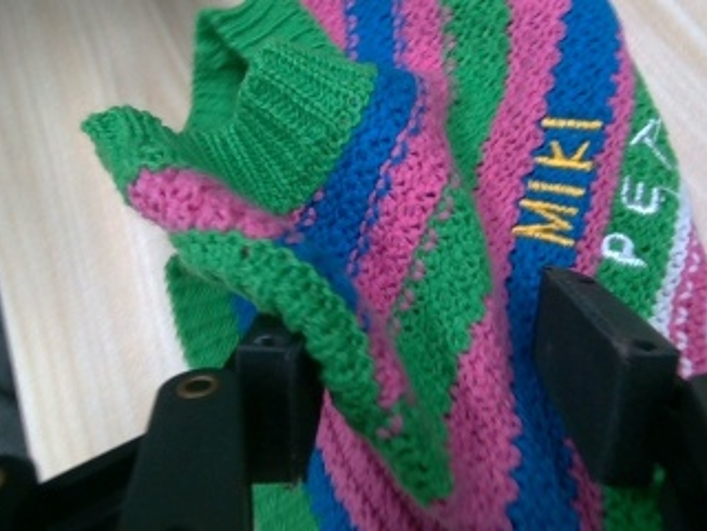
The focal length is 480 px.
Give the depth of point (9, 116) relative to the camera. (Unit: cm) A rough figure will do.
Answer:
19cm
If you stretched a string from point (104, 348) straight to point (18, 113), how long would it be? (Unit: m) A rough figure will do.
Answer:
0.10m
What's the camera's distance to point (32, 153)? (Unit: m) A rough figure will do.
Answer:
0.18m
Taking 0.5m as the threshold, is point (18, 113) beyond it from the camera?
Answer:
No
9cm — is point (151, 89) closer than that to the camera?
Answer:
No
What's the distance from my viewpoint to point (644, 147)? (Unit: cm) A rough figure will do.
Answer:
10cm
